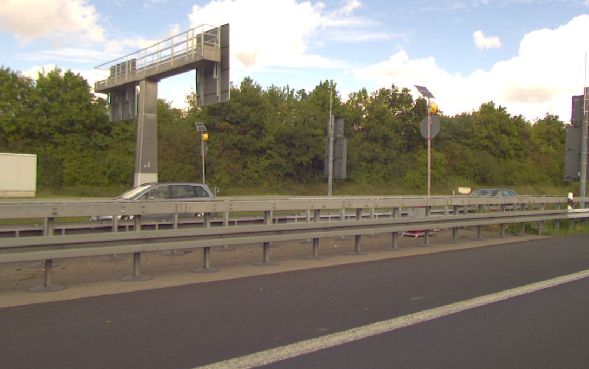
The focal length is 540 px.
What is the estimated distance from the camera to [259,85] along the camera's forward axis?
57.2 meters

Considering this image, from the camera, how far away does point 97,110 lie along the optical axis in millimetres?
48109

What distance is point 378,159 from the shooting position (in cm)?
6022

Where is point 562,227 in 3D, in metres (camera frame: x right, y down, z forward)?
(8.69, 1.34, 17.47)

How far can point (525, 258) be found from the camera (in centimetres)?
1114

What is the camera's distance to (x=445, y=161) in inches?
2578

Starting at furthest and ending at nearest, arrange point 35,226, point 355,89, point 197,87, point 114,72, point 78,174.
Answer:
point 355,89 → point 78,174 → point 114,72 → point 197,87 → point 35,226

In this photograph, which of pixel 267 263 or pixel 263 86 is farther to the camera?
pixel 263 86

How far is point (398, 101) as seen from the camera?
65.3 m

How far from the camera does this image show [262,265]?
995 centimetres

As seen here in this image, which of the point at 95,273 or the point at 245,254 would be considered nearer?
the point at 95,273

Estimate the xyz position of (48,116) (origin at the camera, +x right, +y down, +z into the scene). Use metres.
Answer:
(-21.50, -5.73, 46.73)

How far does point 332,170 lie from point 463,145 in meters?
39.6

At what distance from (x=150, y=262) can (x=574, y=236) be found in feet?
41.8

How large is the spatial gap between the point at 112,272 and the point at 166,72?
20.4 metres

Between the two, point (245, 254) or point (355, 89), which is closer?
point (245, 254)

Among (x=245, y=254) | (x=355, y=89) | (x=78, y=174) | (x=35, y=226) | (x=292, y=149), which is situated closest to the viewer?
(x=35, y=226)

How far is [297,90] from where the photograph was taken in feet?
206

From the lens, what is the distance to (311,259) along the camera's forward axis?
10.6 m

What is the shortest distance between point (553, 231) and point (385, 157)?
143 feet

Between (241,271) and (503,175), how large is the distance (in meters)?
66.1

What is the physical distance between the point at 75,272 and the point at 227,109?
4541cm

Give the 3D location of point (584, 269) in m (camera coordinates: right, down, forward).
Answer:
(5.24, 1.47, 9.76)
